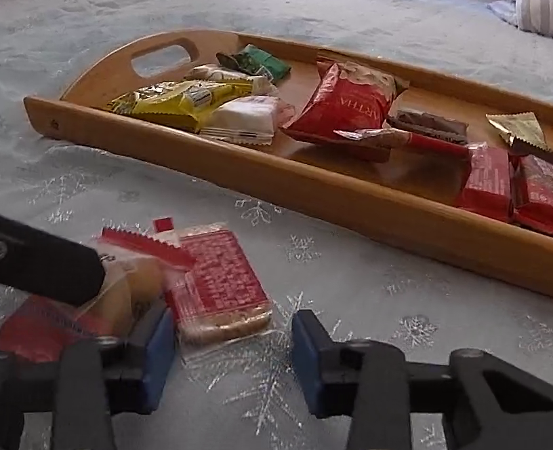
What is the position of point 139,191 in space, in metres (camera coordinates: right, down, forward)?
(-0.068, -0.017, 0.246)

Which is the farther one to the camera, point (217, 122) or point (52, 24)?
point (52, 24)

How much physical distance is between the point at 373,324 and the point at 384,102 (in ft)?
0.506

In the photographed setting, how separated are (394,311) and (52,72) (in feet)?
1.124

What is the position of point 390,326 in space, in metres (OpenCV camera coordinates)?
(0.043, 0.038, 0.185)

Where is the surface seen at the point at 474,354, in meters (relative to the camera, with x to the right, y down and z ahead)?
(0.039, 0.025, 0.091)

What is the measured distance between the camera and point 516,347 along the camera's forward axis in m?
0.177

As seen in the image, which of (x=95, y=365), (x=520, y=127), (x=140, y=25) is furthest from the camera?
(x=140, y=25)

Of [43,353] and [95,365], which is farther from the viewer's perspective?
[43,353]

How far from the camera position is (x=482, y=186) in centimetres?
24.4

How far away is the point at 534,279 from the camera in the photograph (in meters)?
0.203

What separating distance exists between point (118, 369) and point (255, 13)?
2.353ft

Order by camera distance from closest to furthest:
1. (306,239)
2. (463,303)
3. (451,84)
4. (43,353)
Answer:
(43,353) → (463,303) → (306,239) → (451,84)

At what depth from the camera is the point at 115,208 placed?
23.3cm

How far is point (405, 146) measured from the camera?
25.7cm

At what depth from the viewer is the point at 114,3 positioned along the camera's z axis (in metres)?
0.763

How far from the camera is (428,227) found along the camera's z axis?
8.48 inches

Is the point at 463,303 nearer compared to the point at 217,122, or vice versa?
the point at 463,303

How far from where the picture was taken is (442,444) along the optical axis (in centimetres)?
13.7

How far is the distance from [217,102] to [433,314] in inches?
7.59

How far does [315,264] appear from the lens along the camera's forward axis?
21.3 cm

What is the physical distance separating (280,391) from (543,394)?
94mm

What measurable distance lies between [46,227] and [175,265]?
0.259 ft
